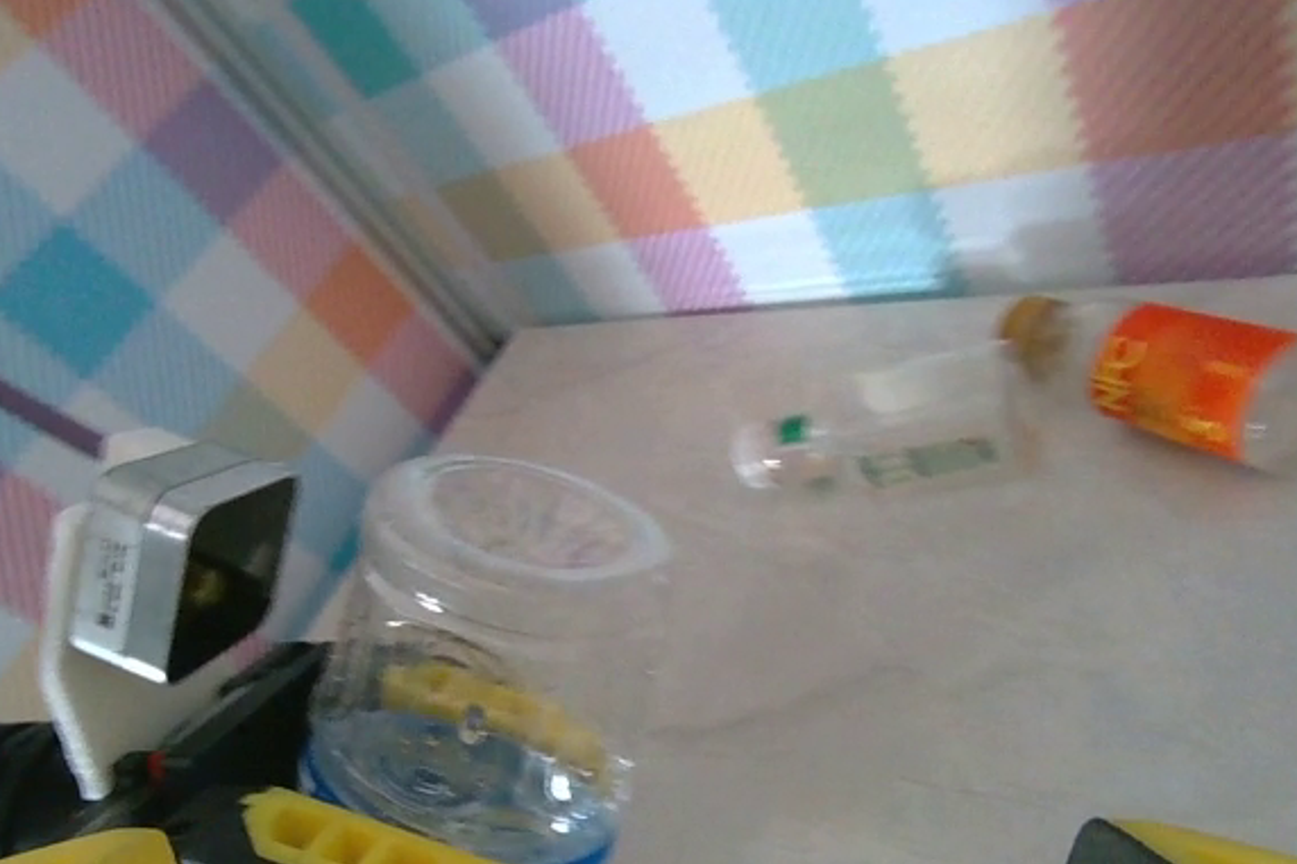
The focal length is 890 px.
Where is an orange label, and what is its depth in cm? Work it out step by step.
Pixel: (1175, 373)
Edge pixels: (1099, 351), (1250, 392)
Span in pixels = √((1250 − 1099)² + (392 − 351)²) = 156 px
Physical span ≈ 7.0 cm
Depth = focal length × physical span / span in pixels = 890 × 7.0 / 156 = 39.9 cm
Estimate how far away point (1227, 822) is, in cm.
33.5
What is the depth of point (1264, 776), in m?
0.34
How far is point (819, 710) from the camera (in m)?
0.46
